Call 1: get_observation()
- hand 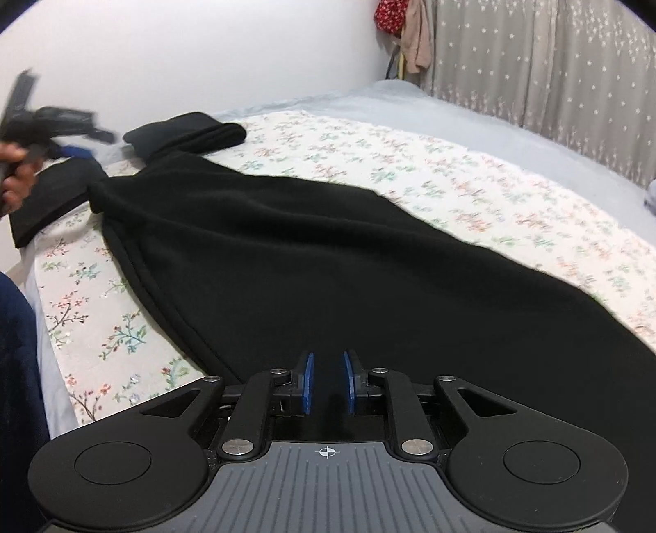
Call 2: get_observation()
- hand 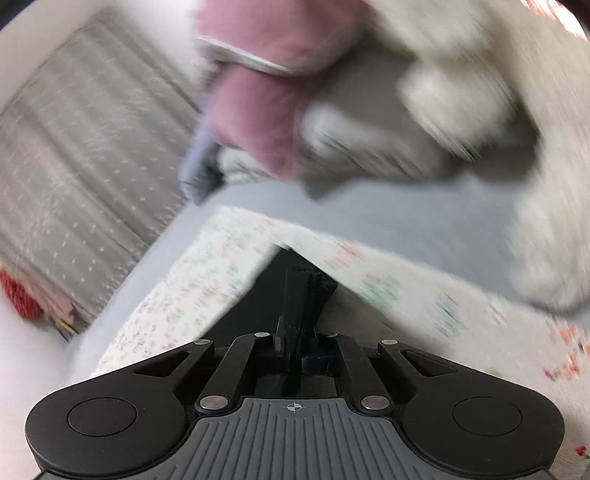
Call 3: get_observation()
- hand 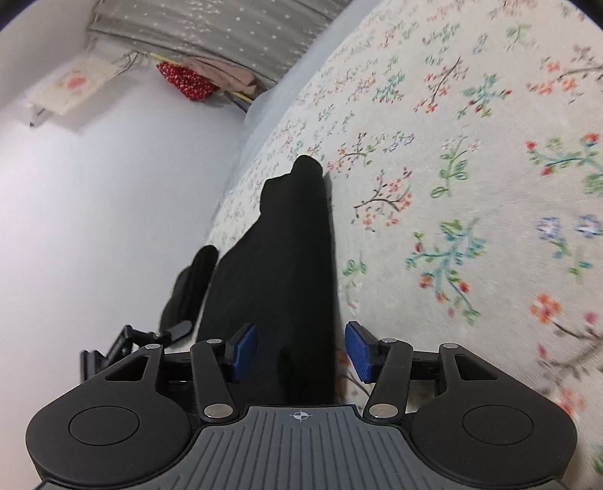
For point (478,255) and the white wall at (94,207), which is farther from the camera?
white wall at (94,207)
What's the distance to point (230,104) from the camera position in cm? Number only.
229.0
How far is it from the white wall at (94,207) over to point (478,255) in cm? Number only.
175.4
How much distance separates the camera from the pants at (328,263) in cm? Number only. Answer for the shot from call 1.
26.5
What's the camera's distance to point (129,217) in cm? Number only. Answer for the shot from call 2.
197.3
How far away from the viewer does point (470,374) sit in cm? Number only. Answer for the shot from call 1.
18.4
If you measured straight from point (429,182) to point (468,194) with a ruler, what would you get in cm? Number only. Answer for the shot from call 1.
6.3
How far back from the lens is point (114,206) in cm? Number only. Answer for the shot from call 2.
189.2
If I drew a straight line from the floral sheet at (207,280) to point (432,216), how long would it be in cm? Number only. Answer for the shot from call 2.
33.8
